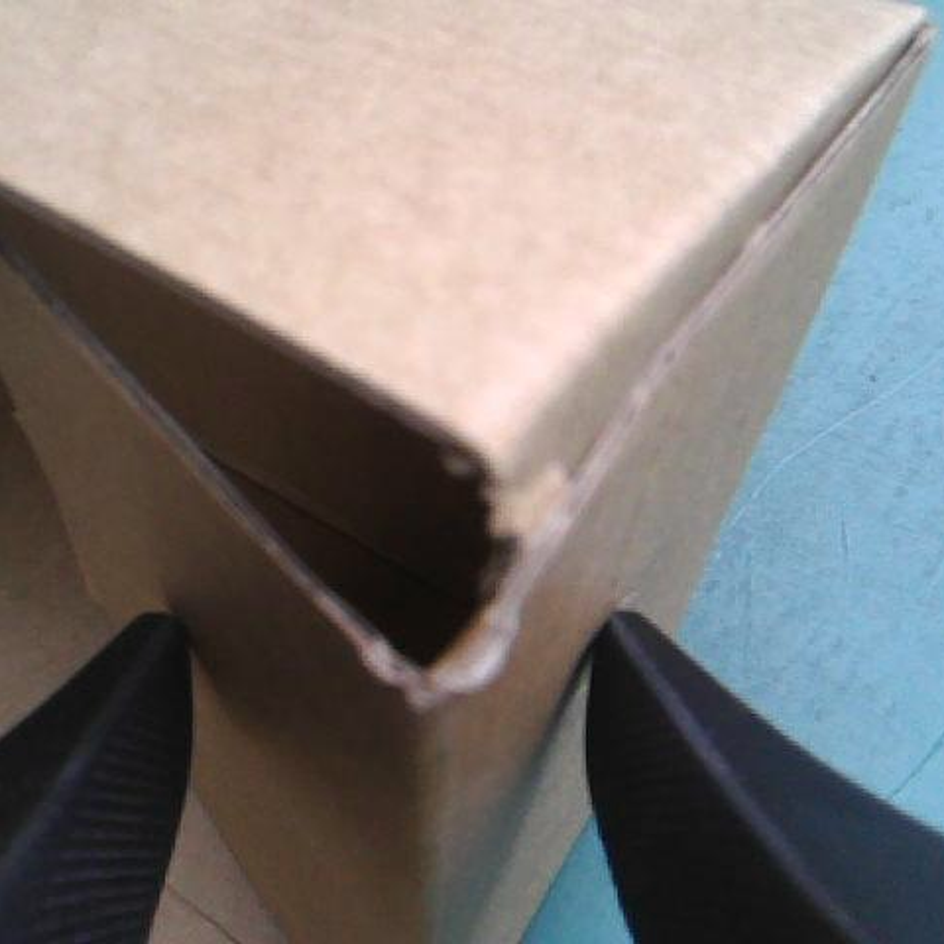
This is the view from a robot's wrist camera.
For a student exercise: find the displacement, in the gripper frame, from the fingertips to the box at (394, 315). (Unit: m) Answer in JSON. Positive means right and up and forward.
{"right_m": 0.000, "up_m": 0.055, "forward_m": -0.032}

